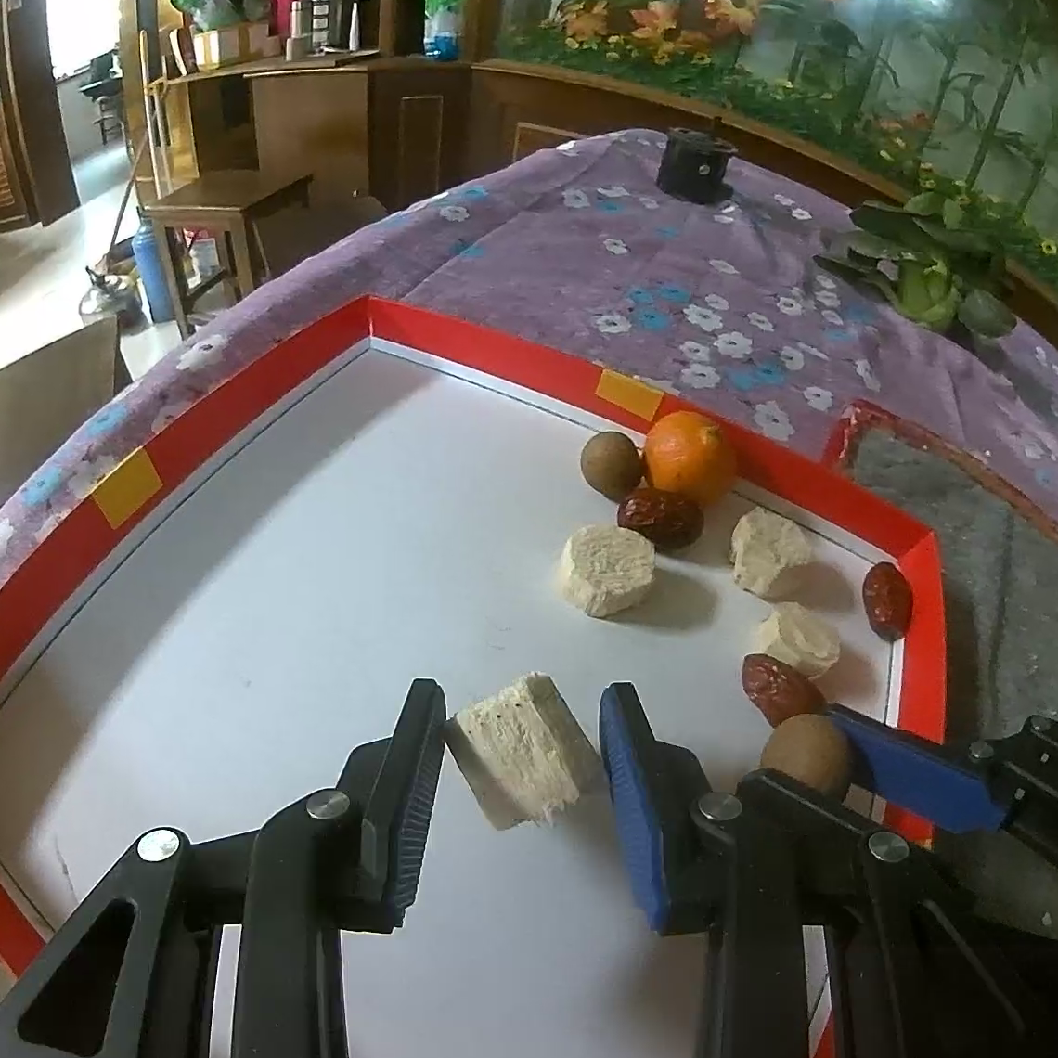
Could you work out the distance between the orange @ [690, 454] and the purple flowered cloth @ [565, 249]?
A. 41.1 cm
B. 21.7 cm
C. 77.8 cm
B.

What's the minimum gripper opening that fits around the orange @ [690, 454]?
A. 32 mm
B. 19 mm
A.

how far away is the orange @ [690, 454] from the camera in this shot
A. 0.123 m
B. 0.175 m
B.

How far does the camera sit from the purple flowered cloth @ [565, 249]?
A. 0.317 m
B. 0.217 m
A.

